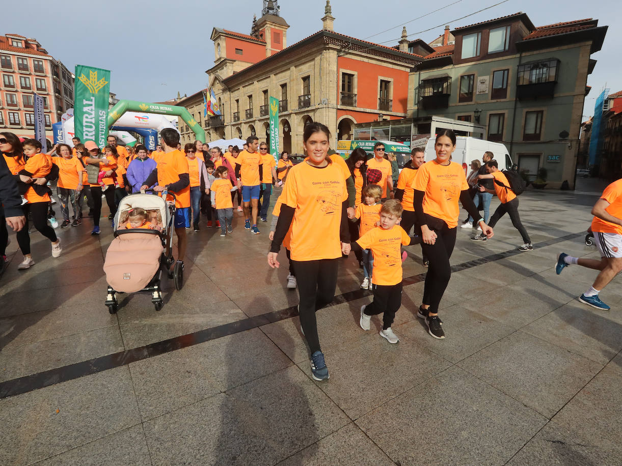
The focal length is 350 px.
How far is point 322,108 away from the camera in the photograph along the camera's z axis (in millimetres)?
26018

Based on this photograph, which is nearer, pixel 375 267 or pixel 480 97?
pixel 375 267

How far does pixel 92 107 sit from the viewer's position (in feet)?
37.3

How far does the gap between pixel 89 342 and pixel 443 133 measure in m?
3.88

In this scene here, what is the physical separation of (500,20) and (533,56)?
11.9 ft

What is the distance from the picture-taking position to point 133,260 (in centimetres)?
349

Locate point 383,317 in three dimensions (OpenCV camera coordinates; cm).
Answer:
(69, 80, 331)

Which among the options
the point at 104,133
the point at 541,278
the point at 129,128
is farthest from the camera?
the point at 129,128

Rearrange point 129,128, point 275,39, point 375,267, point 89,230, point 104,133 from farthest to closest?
point 275,39
point 129,128
point 104,133
point 89,230
point 375,267

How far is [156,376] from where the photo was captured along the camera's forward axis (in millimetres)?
2693

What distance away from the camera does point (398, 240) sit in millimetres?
3268

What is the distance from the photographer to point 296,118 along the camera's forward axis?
28.8 m

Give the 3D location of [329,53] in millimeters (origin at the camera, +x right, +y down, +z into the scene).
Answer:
(1354, -13019, 25354)

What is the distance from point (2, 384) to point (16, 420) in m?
0.53

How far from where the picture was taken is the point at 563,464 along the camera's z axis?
199 centimetres

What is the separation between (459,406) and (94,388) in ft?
8.56

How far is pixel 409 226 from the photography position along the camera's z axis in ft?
13.9

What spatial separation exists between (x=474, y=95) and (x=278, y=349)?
2989 centimetres

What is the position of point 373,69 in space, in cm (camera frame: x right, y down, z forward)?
(498, -1301, 2792)

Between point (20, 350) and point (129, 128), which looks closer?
point (20, 350)

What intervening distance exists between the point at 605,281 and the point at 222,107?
40223 millimetres

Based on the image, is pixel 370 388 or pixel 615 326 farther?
pixel 615 326

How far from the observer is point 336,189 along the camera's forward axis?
8.78 feet
